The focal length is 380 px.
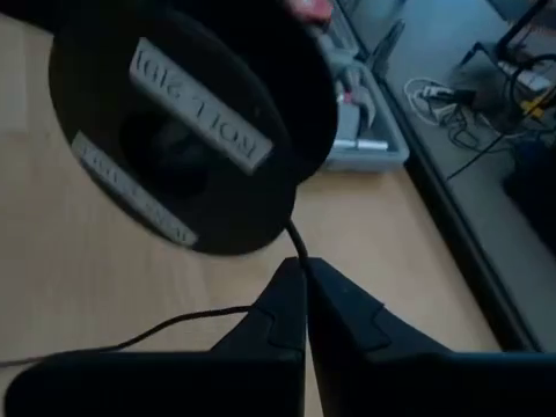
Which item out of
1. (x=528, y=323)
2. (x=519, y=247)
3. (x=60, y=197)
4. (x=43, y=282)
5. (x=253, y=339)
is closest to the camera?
(x=253, y=339)

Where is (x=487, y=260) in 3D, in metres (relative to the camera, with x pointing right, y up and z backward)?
(0.170, -0.042, -0.309)

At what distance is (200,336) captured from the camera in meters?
0.210

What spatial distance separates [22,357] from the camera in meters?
0.173

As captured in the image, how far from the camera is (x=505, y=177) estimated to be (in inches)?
75.69

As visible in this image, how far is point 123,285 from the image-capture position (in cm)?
20.7

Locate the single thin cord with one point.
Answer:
(298, 243)

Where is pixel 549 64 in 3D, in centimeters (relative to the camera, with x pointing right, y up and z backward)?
(149.8, 79.6, -209.6)

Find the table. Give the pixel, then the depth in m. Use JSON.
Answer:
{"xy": [175, 324], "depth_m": 0.208}

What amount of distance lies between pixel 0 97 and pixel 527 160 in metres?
2.225

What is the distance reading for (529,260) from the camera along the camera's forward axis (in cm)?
167.3

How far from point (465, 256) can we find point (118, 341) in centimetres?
26.9

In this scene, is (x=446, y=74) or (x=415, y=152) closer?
(x=415, y=152)

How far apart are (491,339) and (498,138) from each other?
2096 millimetres

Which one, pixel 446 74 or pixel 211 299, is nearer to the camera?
pixel 211 299

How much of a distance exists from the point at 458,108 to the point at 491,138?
0.241m

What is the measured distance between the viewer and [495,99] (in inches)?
87.61

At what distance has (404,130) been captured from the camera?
356mm

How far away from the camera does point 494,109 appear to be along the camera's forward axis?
217.5cm
